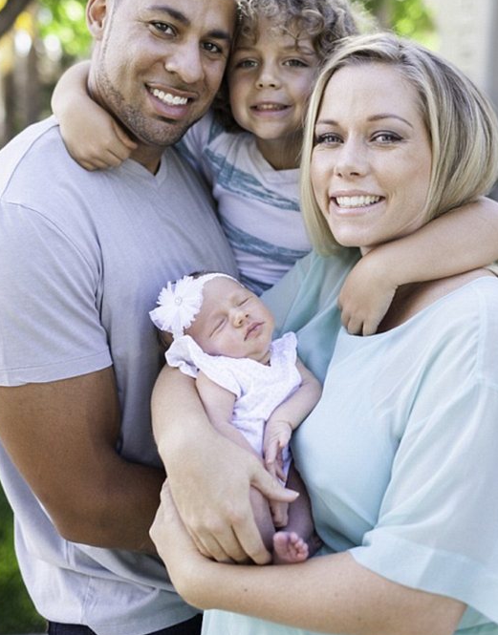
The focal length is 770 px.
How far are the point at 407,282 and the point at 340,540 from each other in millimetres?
550

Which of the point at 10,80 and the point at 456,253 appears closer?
the point at 456,253

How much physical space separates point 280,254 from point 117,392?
0.77m

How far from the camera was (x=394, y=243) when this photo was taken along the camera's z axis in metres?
1.70

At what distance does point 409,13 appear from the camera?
14.8 m

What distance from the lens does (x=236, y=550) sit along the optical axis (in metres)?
1.44

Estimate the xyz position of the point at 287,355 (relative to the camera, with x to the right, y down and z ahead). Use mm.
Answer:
(90, 90, 1820)

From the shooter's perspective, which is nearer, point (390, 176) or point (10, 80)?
point (390, 176)

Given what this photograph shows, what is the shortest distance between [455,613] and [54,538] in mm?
1041

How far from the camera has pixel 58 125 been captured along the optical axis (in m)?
1.87

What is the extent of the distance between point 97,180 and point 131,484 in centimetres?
71

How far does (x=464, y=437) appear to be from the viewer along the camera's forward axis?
4.08 feet

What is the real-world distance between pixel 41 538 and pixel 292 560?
30.9 inches

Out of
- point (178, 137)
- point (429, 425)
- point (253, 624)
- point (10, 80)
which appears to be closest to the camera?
point (429, 425)

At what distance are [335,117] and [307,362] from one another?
1.90ft

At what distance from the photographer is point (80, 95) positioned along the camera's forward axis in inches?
77.4

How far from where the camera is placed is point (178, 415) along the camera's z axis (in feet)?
5.30

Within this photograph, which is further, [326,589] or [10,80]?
[10,80]

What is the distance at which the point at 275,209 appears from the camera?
7.98 feet

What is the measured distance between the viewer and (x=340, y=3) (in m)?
2.45

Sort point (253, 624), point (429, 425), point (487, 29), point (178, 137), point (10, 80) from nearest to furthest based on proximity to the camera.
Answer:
point (429, 425), point (253, 624), point (178, 137), point (487, 29), point (10, 80)

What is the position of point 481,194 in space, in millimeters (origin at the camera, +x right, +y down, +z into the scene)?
(527, -280, 1748)

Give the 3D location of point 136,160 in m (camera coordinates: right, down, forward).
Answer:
(-0.29, -0.40, 1.96)
